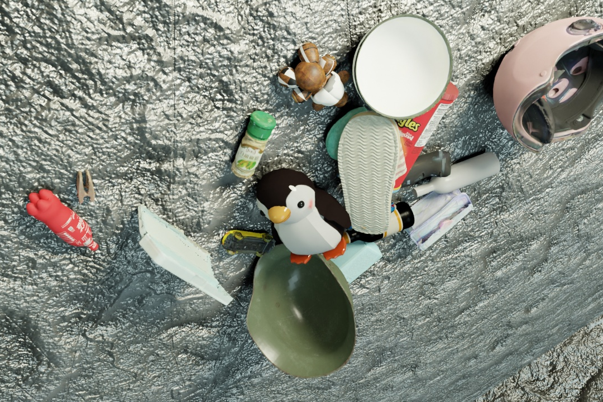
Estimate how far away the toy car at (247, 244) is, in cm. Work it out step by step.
Endpoints: (220, 241), (274, 245)
Physical size ≈ 10.4 cm
Apparent size = √((274 − 220)² + (245 − 241)²) = 54 px
Focal length ≈ 510 px
Distance = focal length × physical size ÷ apparent size = 510 × 10.4 ÷ 54 = 98.2 cm
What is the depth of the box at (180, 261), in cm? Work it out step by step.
Endpoints: (139, 205), (228, 304)
Physical size ≈ 22.4 cm
Apparent size = √((228 − 139)² + (304 − 205)²) = 133 px
Distance = focal length × physical size ÷ apparent size = 510 × 22.4 ÷ 133 = 85.9 cm
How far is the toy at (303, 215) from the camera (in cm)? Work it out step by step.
Endpoints: (300, 171), (300, 263)
Physical size ≈ 16.6 cm
Apparent size = 263 − 171 = 92 px
Distance = focal length × physical size ÷ apparent size = 510 × 16.6 ÷ 92 = 92.0 cm
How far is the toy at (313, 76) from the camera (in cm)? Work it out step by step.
Endpoints: (297, 54), (348, 98)
Physical size ≈ 10.3 cm
Apparent size = √((348 − 297)² + (98 − 54)²) = 67 px
Distance = focal length × physical size ÷ apparent size = 510 × 10.3 ÷ 67 = 78.4 cm
